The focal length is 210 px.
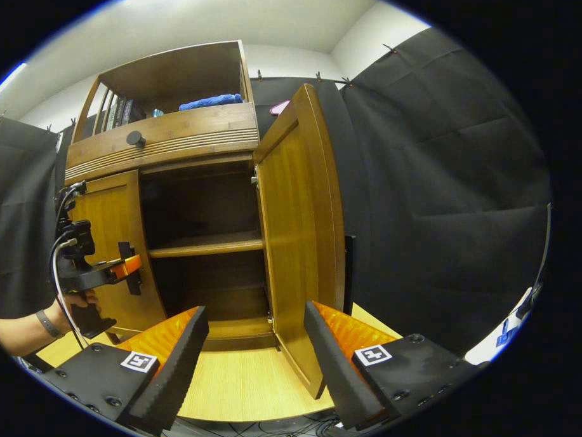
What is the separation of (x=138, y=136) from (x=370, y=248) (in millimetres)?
1203

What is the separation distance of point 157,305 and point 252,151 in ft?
1.63

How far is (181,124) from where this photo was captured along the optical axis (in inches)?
15.48

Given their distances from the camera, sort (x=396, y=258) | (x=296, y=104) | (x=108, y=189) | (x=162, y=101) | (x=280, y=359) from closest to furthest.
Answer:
(x=296, y=104)
(x=108, y=189)
(x=280, y=359)
(x=162, y=101)
(x=396, y=258)

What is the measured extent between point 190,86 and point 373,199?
1.12 m

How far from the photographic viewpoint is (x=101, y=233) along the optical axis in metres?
0.34

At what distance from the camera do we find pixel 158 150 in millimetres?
378

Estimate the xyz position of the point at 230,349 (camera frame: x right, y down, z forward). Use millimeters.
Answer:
(-167, 477, 502)

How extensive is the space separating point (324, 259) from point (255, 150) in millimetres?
321

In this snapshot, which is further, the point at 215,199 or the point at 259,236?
the point at 215,199

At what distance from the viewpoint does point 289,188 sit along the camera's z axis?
10.03 inches

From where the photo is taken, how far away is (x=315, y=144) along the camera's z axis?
0.16 m

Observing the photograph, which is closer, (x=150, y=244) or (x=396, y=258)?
(x=150, y=244)

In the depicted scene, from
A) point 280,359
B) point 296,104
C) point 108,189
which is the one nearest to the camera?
point 296,104

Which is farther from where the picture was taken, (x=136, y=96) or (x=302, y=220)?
(x=136, y=96)

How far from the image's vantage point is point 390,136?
0.91 meters

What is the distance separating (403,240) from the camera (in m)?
0.93

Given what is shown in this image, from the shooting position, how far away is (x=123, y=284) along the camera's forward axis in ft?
1.19

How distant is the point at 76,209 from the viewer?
31.3cm

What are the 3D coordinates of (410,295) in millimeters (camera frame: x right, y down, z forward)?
(664, 441, 872)

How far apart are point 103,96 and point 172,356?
104.0 cm

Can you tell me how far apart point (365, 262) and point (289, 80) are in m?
1.33

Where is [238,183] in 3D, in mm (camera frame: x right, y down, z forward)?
(-210, -166, 800)
